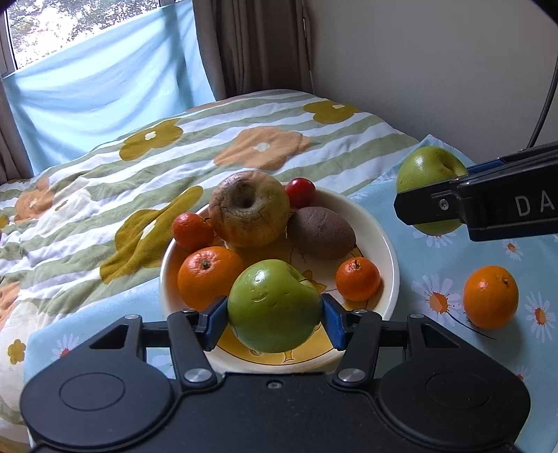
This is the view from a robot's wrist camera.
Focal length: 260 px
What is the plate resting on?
The plate is resting on a light blue cloth with a daisy pattern.
For my depth test, please say which of the green apple seen at (274,300) and the loose orange seen at (490,296) is the farther object.
The loose orange, by depth.
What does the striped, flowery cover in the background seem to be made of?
Soft woven fabric
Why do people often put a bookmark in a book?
It helps them find the page where they stopped reading.
I need to know: is the blue daisy cloth seen at (436,265) nearer the camera than the cream plate seen at (391,265) is?
No
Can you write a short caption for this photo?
A black robot gripper reaches toward a round green fruit among other fruit on a plate.
I need to know if the wrinkled brown apple seen at (249,209) is closer than 100 mm to the camera.
No
Distance, the green apple seen at (274,300) to the cream plate seen at (391,265)? (in mm)
~119 mm
